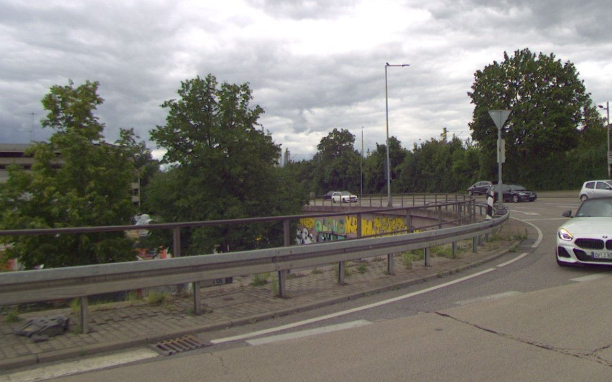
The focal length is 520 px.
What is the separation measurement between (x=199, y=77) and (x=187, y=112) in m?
2.28

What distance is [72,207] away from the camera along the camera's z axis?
24.5m

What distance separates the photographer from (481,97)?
2347 inches

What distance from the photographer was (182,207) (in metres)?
27.1

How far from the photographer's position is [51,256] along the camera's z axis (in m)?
24.7

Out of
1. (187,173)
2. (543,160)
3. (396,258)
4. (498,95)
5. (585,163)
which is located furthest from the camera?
(498,95)

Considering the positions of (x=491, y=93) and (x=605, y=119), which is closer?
(x=605, y=119)

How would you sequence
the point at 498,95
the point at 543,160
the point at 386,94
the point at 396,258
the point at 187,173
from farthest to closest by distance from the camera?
the point at 498,95 → the point at 543,160 → the point at 386,94 → the point at 187,173 → the point at 396,258

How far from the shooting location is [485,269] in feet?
31.8

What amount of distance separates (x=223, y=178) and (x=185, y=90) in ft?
18.3

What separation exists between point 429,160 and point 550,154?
58.8 feet

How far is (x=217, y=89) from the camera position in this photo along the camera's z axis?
102 ft

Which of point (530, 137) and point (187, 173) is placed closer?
point (187, 173)

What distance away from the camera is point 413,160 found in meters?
78.0

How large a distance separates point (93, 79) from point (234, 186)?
30.1 ft

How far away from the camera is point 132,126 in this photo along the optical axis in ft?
91.3

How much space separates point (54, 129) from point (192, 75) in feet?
23.9

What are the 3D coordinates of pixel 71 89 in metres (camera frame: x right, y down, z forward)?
(-11.80, -4.93, 26.97)

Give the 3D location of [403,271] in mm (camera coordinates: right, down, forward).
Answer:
(1735, 1385, 9166)

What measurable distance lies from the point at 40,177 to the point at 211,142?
29.0 feet

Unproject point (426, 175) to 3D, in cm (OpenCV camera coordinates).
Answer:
(1788, -225, 7626)

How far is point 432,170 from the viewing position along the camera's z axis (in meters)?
73.2
